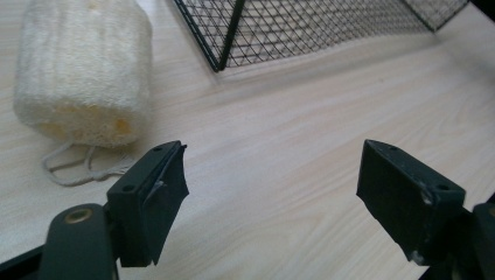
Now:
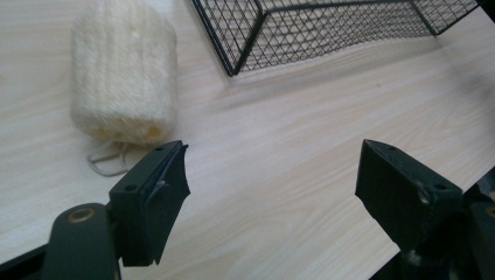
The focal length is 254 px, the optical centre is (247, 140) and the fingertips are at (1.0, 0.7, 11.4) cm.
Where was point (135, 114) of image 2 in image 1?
[91, 100]
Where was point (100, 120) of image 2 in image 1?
[47, 109]
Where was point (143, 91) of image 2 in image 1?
[101, 73]
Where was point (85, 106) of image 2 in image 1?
[26, 91]
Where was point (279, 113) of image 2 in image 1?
[274, 110]
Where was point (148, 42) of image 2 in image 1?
[112, 22]
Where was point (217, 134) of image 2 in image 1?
[204, 135]
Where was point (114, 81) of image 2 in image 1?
[65, 60]
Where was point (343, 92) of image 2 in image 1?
[343, 87]
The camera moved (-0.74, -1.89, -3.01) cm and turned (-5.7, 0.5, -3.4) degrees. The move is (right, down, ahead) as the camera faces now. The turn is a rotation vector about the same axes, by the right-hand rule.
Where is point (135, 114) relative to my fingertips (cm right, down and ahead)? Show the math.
Match in image 1: (91, 100)
Lens distortion: small
Corrected for the turn = (91, 100) rotated by (5.7, -0.5, 3.4) degrees = (88, 64)
Disparity in y = 64 - 114 = -50 px
Pixels from centre = 64 - 140 = -76 px
Depth = (focal length * move down - pixels from centre * move ahead) / disparity = (254 * (-1.89) - (-76) * (-3.01)) / (-50) = (-480.06 - 228.76) / (-50) = -708.82 / (-50) = 14.2 cm
Right of the camera = (x - centre x) * depth / focal length = (135 - 247) * 14.2 / 254 = -6.3 cm
Down from the camera = (y - centre y) * depth / focal length = (114 - 140) * 14.2 / 254 = -1.5 cm
From the fingertips = (right, down, depth) - fingertips = (-6.3, -1.5, 14.2) - (1.0, 0.7, 11.4) = (-7.3, -2.2, 2.8) cm
If I closed now, would that point be between the fingertips? no
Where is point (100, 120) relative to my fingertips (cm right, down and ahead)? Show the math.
Match in image 1: (47, 109)
Lens distortion: small
Corrected for the turn = (47, 109) rotated by (5.7, -0.5, 3.4) degrees = (42, 70)
Disparity in x = 42 - 100 = -58 px
Pixels from centre = 42 - 247 = -205 px
Depth = (focal length * move right - pixels from centre * move ahead) / disparity = (254 * (-0.74) - (-205) * (-3.01)) / (-58) = (-187.96 - 617.05) / (-58) = -805.01 / (-58) = 13.9 cm
Right of the camera = (x - centre x) * depth / focal length = (100 - 247) * 13.9 / 254 = -8.0 cm
Down from the camera = (y - centre y) * depth / focal length = (120 - 140) * 13.9 / 254 = -1.1 cm
From the fingertips = (right, down, depth) - fingertips = (-8.0, -1.1, 13.9) - (1.0, 0.7, 11.4) = (-9.0, -1.8, 2.5) cm
If I closed now, would that point be between the fingertips? no
